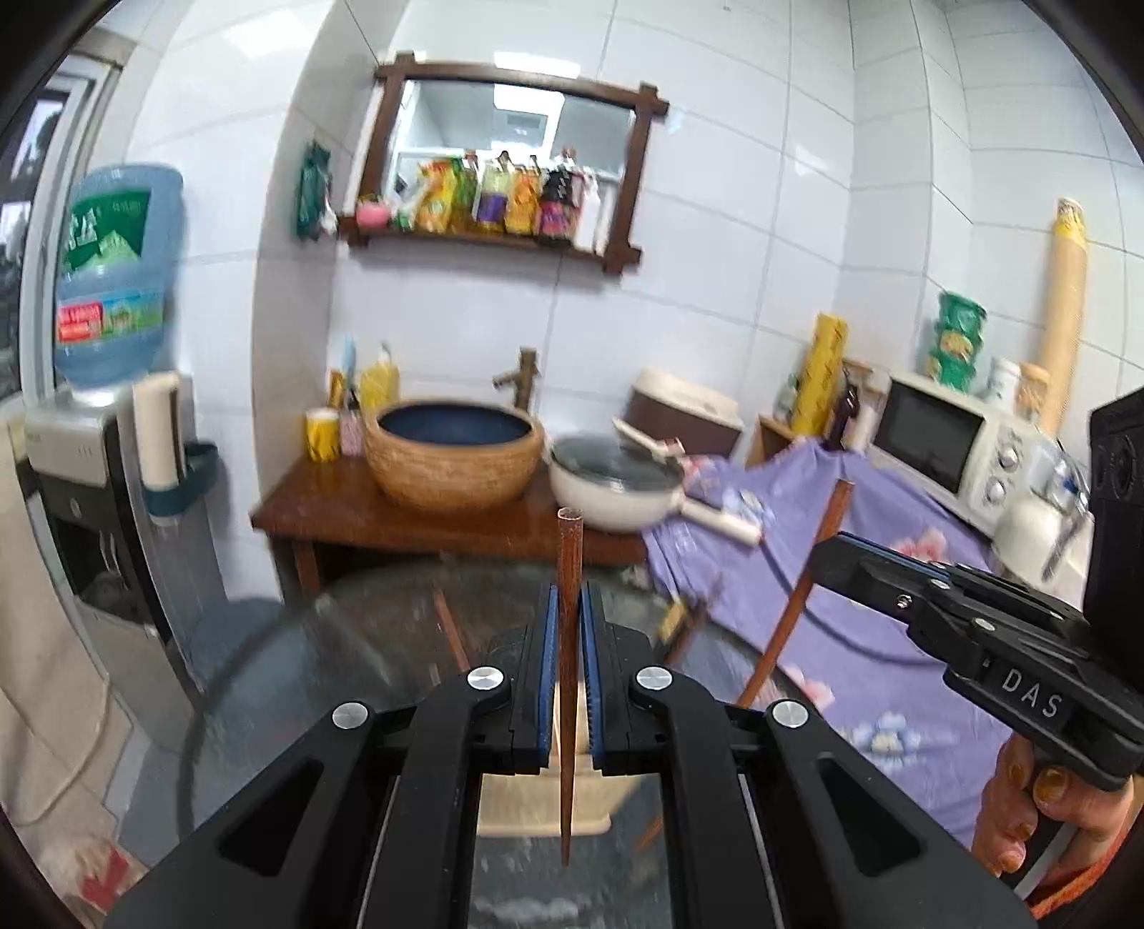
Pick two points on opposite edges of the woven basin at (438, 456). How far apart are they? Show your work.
Real size ~ 34.1 cm
Endpoints: (366, 454), (539, 459)
Size in pixels = sqrt((539 - 366)**2 + (459 - 454)**2) = 173 px
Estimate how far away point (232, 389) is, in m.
0.638
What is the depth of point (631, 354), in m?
1.153
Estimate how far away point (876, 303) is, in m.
0.978
